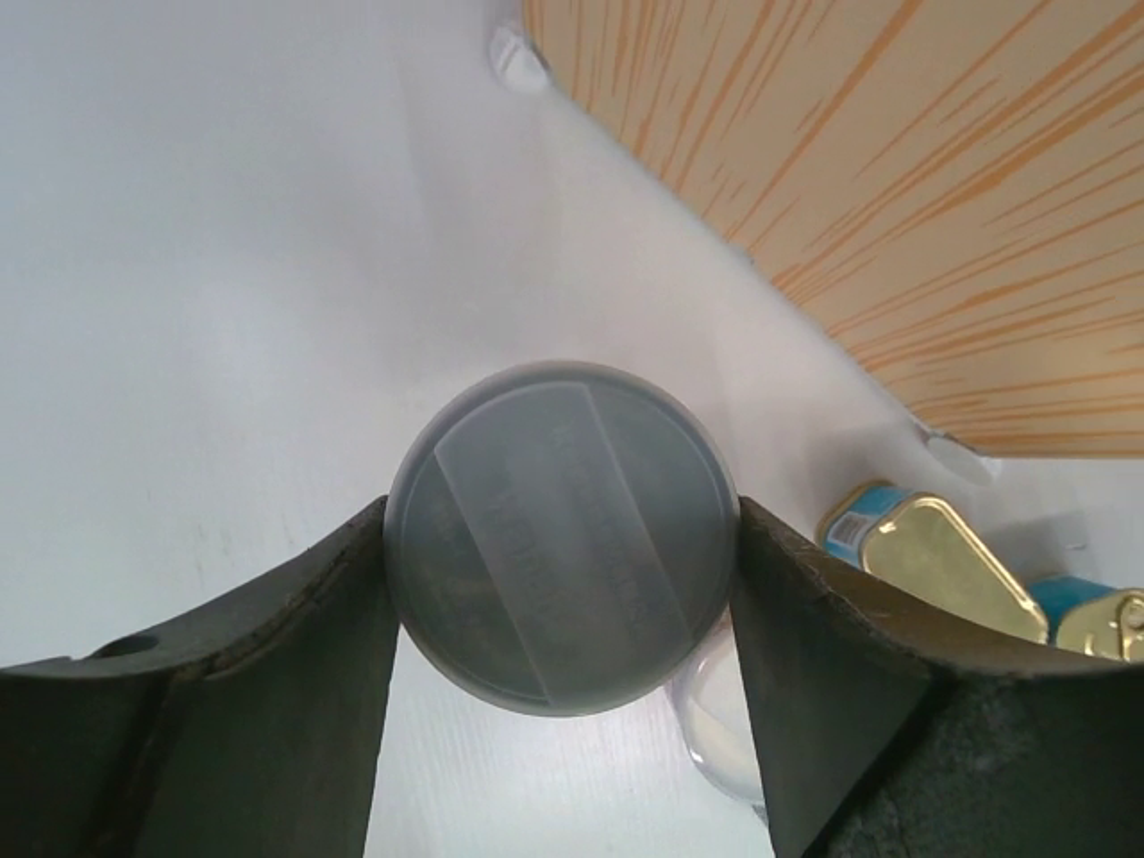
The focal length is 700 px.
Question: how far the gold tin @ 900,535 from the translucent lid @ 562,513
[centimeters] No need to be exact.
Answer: around 24 centimeters

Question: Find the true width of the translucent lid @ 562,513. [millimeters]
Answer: around 63 millimeters

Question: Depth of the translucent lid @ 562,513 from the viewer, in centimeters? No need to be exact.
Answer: around 13 centimeters

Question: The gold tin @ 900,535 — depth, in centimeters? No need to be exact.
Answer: around 31 centimeters

